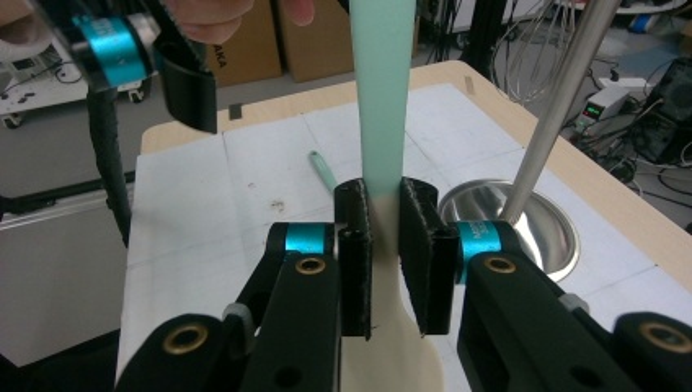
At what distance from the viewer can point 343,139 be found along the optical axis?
1.651ft

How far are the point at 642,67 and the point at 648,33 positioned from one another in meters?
0.47

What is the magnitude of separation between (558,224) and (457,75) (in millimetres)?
360

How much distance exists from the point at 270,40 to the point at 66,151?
1038 millimetres

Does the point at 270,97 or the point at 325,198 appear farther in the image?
the point at 270,97

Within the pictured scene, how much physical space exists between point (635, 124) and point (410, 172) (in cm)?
140.2

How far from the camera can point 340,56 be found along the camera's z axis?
6.070ft

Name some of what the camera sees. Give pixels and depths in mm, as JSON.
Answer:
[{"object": "spatula", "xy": [384, 106], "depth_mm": 84}]

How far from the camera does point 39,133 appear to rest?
1617mm

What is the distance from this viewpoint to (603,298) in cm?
32.4

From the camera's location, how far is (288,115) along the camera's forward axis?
0.57 metres

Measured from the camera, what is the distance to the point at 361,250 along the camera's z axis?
68 millimetres

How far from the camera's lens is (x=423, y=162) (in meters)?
0.46

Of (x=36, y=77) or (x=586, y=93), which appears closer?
(x=586, y=93)

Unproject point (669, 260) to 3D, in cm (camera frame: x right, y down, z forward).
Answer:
(32.4, 6.5, 35.3)

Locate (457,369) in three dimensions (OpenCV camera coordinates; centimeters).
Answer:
(9.1, 14.2, 28.7)

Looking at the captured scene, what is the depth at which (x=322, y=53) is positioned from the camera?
1800mm

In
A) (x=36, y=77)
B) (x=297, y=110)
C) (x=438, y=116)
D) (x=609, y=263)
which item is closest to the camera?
(x=609, y=263)
